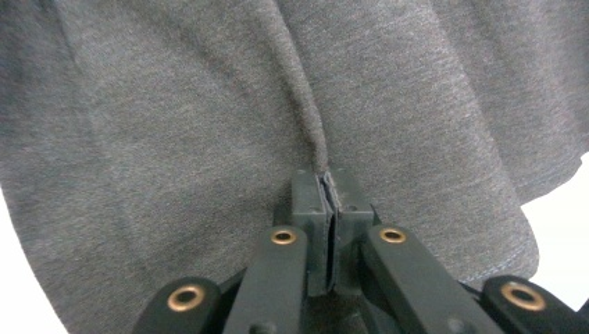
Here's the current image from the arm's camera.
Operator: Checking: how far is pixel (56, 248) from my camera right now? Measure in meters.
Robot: Close to 0.11 meters.
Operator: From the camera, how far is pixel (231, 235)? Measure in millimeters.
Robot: Maybe 127 millimeters.
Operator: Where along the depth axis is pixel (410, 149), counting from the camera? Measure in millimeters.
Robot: Roughly 125 millimeters from the viewpoint.
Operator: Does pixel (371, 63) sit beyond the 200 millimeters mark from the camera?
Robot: No.
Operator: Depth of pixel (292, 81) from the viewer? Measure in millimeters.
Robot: It's roughly 117 millimeters from the lens.
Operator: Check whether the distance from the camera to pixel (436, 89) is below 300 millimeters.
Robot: Yes.
